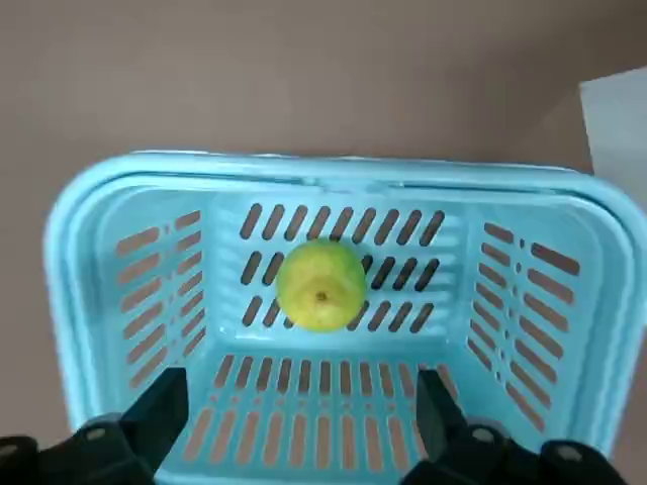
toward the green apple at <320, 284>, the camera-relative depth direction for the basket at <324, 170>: farther
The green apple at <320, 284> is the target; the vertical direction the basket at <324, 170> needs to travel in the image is down.
